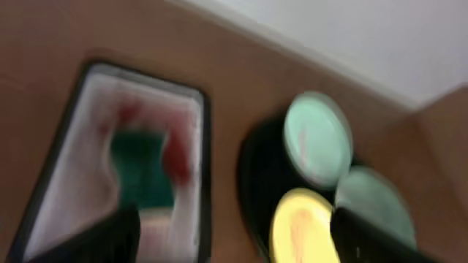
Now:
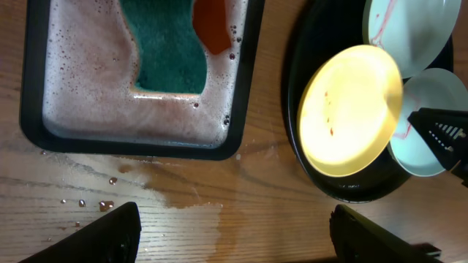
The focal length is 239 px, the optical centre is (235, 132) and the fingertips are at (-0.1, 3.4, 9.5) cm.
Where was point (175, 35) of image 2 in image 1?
[149, 174]
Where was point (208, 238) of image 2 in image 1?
out of view
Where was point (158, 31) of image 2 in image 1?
[135, 172]
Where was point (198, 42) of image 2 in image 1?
[166, 178]
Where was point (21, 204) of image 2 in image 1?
out of view
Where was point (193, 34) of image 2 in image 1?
[162, 174]
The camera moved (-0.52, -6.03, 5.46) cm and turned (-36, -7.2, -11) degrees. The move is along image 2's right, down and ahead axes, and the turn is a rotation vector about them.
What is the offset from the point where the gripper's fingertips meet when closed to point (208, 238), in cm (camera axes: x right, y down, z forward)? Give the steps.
Same point in image 1: out of view, so can't triangulate
Depth ≈ 30.6 cm
Right of the camera ≈ -3.5 cm
Down from the camera ≈ 13.8 cm
Offset = (right, down, depth) − fingertips = (-3.5, 13.8, 30.6) − (-0.1, 3.4, 9.5) = (-3.4, 10.4, 21.1) cm
Is that point where the fingertips would close? no
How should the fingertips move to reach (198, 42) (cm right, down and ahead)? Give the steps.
Same point in image 1: (166, 178)
Lens distortion: small
Corrected for the turn = (166, 178) rotated by (36, 7.2, 11) degrees = (201, 9)
Parallax in y = 9 − 42 = -33 px
Pixels from centre = 9 − 132 = -123 px
Depth = (focal length × move down − pixels from centre × move ahead) ÷ parallax = (239 × (-6.03) − (-123) × 5.46) ÷ (-33) = (-1441.17 − (-671.58)) ÷ (-33) = -769.59 ÷ (-33) = 23.3 cm
Right of the camera = (x − centre x) × depth ÷ focal length = (198 − 235) × 23.3 ÷ 239 = -3.6 cm
Down from the camera = (y − centre y) × depth ÷ focal length = (42 − 132) × 23.3 ÷ 239 = -8.8 cm
Offset = (right, down, depth) − fingertips = (-3.6, -8.8, 23.3) − (-0.1, 3.4, 9.5) = (-3.5, -12.2, 13.8) cm
Is that point where the fingertips would close? no
